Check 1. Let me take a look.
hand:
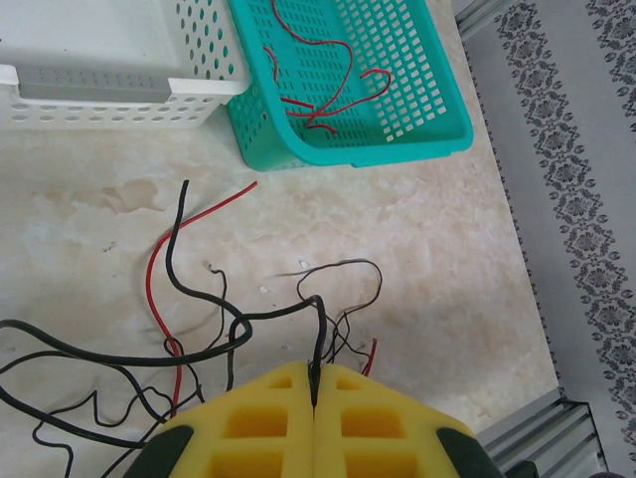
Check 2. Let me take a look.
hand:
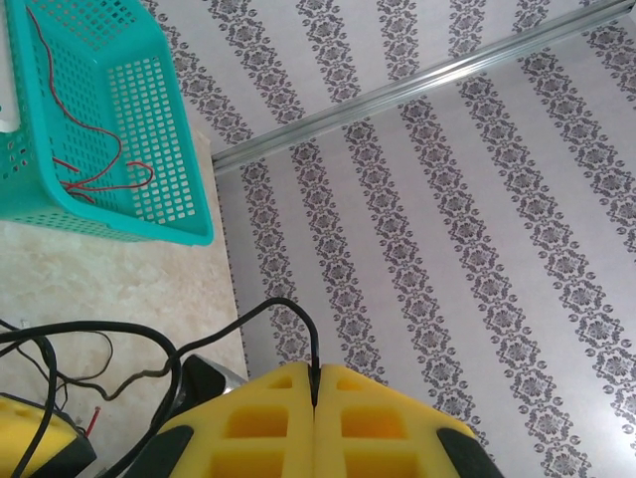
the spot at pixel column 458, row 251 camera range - 759 mm
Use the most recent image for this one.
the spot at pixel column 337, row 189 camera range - 873 mm
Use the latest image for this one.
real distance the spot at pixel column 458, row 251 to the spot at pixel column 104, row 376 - 627 mm
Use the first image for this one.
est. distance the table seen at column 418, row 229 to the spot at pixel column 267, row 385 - 436 mm
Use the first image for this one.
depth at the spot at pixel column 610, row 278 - 603 mm
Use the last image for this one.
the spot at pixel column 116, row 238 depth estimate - 468 mm
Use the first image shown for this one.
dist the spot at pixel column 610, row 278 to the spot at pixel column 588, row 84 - 310 mm
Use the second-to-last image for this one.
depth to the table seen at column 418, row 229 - 489 mm
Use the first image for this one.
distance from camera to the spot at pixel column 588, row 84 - 623 mm
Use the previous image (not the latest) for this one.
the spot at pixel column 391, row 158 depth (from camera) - 325 mm
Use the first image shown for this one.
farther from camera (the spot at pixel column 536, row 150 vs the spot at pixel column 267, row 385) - The spot at pixel column 536, row 150
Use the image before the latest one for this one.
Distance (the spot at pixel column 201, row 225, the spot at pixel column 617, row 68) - 670 mm
